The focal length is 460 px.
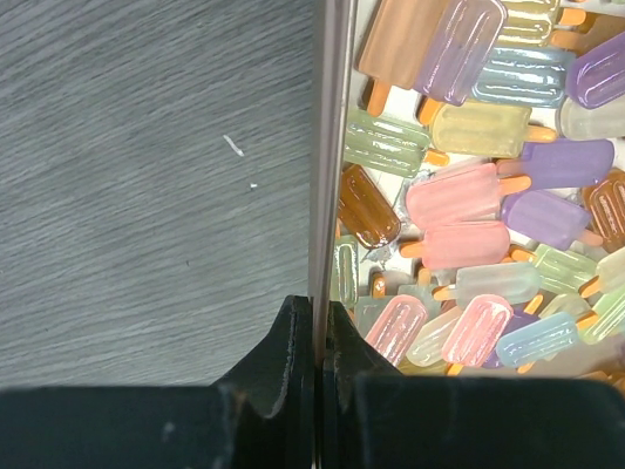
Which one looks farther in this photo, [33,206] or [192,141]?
[33,206]

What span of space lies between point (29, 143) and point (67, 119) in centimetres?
2.2

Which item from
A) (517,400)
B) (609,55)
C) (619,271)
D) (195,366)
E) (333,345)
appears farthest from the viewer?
(195,366)

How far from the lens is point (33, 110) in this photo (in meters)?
0.193

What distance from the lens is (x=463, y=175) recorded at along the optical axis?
144 millimetres

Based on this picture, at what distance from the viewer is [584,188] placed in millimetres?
143

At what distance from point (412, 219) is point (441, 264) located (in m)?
0.020

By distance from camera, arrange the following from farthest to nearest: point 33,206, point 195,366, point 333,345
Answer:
point 195,366, point 33,206, point 333,345

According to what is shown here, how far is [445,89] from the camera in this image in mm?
133

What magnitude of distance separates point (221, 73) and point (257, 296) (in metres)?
0.098

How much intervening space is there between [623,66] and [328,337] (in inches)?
4.46

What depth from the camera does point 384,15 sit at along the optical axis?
127 millimetres

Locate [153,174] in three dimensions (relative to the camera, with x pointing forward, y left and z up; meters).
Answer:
(0.198, 0.067, 0.025)

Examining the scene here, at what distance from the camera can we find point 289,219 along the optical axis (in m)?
0.199

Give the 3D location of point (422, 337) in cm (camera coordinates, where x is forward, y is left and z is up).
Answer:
(16.6, -4.0, -3.8)

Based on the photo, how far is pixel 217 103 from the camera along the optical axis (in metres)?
0.183

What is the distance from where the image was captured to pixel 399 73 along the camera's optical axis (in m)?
0.132

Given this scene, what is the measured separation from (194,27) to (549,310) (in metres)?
0.165

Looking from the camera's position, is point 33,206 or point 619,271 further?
point 33,206

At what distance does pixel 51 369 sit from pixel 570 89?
27.2cm

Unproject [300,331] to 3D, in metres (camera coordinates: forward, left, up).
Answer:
(0.109, 0.003, -0.023)

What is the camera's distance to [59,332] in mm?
238

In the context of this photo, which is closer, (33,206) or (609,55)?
(609,55)
